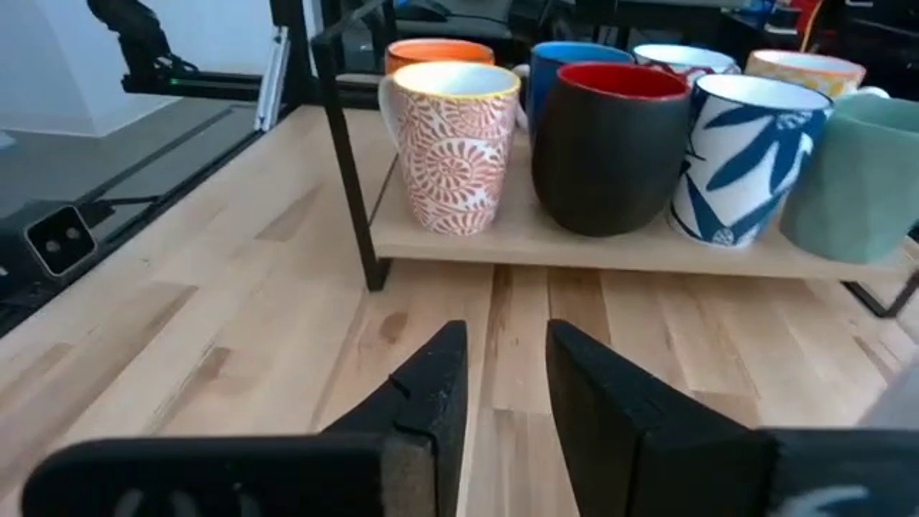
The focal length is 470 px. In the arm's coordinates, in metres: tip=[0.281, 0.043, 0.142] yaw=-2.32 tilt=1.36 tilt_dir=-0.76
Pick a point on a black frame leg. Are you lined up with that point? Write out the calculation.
Black frame leg: at (888, 313)
Where the gripper would land, going straight down: below the image
Error right in the image: about 0.321 m
Error up in the image: about 0.196 m
Image right, in the arm's axes = (cos(yaw), sin(yaw)) = (cos(-2.32), sin(-2.32)) = (-0.681, -0.732)
Image up, in the arm's axes = (-sin(yaw), cos(yaw)) = (0.732, -0.681)
Move = error right * image right + error up * image up = 0.321 * (-0.681, -0.732) + 0.196 * (0.732, -0.681) = (-0.075, -0.368) m
Goal = tip + move = (0.281, 0.043) + (-0.075, -0.368) = (0.206, -0.325) m
Length of the move = sqrt((-0.075)^2 + (-0.368)^2) = 0.376 m
Lined up (within 0.02 m)? 0.376 >= 0.02, so no
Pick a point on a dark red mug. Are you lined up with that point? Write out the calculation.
Dark red mug: at (613, 122)
Where the gripper would land, going straight down: below the image
Error right in the image: about 0.077 m
Error up in the image: about 0.200 m
Image right, in the arm's axes = (cos(yaw), sin(yaw)) = (cos(-2.32), sin(-2.32)) = (-0.681, -0.732)
Image up, in the arm's axes = (-sin(yaw), cos(yaw)) = (0.732, -0.681)
Move = error right * image right + error up * image up = 0.077 * (-0.681, -0.732) + 0.200 * (0.732, -0.681) = (0.094, -0.193) m
Goal = tip + move = (0.281, 0.043) + (0.094, -0.193) = (0.375, -0.150) m
Length of the move = sqrt(0.094^2 + (-0.193)^2) = 0.215 m
Lined up (within 0.02 m)? 0.215 >= 0.02, so no
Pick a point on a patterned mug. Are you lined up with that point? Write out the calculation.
Patterned mug: at (448, 99)
Where the gripper would land, going straight down: below the image
Error right in the image: about -0.023 m
Error up in the image: about 0.196 m
Image right, in the arm's axes = (cos(yaw), sin(yaw)) = (cos(-2.32), sin(-2.32)) = (-0.681, -0.732)
Image up, in the arm's axes = (-sin(yaw), cos(yaw)) = (0.732, -0.681)
Move = error right * image right + error up * image up = -0.023 * (-0.681, -0.732) + 0.196 * (0.732, -0.681) = (0.159, -0.117) m
Goal = tip + move = (0.281, 0.043) + (0.159, -0.117) = (0.440, -0.074) m
Length of the move = sqrt(0.159^2 + (-0.117)^2) = 0.197 m
Lined up (within 0.02 m)? 0.197 >= 0.02, so no
